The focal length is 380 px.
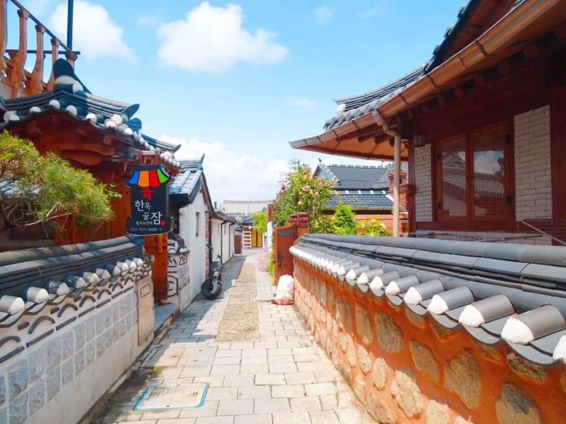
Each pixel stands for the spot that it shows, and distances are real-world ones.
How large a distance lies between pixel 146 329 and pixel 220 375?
175 centimetres

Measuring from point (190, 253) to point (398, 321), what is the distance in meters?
7.70

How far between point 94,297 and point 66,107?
2394mm

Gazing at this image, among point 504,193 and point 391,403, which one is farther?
point 504,193

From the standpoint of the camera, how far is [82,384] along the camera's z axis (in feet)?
12.1

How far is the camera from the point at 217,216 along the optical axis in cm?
1509

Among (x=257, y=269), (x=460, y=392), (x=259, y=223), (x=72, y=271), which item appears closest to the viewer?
(x=460, y=392)

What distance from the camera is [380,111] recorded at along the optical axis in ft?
16.6

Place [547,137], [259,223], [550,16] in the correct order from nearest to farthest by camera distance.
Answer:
[550,16]
[547,137]
[259,223]

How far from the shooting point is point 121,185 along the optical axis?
622 centimetres

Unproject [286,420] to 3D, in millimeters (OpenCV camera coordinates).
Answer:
(34, 2007, 3637)

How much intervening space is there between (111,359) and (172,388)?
2.62 ft

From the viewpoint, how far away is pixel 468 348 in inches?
80.1

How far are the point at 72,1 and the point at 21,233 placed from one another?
24.1 ft

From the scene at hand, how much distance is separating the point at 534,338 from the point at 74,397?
12.3ft

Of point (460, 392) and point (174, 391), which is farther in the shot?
point (174, 391)

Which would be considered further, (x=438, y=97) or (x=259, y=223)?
(x=259, y=223)

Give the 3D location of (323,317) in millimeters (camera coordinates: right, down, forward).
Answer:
(609, 1607, 5758)

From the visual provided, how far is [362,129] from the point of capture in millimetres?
6234

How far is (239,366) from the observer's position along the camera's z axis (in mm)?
5191

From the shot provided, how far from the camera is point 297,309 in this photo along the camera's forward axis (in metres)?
8.66

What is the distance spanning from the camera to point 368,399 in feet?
11.8

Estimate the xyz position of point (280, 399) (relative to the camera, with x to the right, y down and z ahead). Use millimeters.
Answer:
(-27, 2040, 4109)
